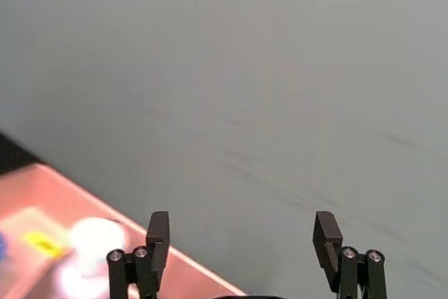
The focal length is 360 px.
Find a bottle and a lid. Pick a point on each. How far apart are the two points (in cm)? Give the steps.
Bottle: pixel (80, 297), depth ≈ 24.6 cm
Lid: pixel (94, 236), depth ≈ 25.2 cm
Offset in the image plane ≈ 4.1 cm
Depth offset = 25.2 - 24.6 = 0.6 cm
Total distance = √(offset in the image plane² + depth offset²) = √(4.1² + 0.6²) = 4.1 cm
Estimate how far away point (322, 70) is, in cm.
41.2
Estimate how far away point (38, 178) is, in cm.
39.0
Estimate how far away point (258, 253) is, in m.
0.49
